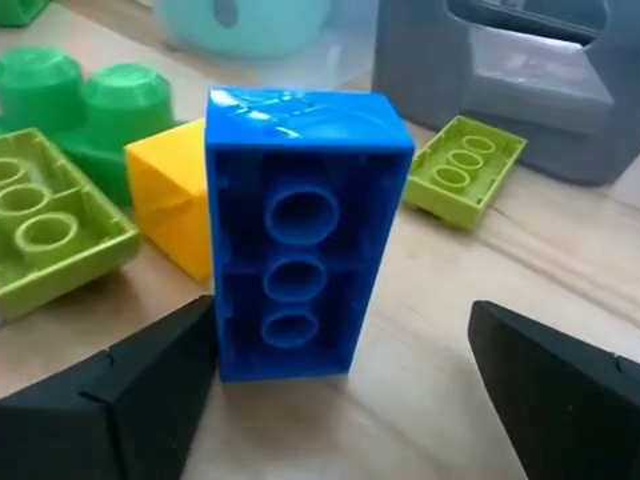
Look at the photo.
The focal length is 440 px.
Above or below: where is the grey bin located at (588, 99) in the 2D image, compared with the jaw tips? above
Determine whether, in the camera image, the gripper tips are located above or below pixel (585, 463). above
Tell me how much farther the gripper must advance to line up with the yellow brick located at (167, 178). 1.5 centimeters
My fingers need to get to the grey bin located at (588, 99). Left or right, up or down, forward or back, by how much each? 9.7 centimeters to the right, 4.9 centimeters up and 7.8 centimeters forward
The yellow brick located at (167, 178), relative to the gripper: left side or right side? left
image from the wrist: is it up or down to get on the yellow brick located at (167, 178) up
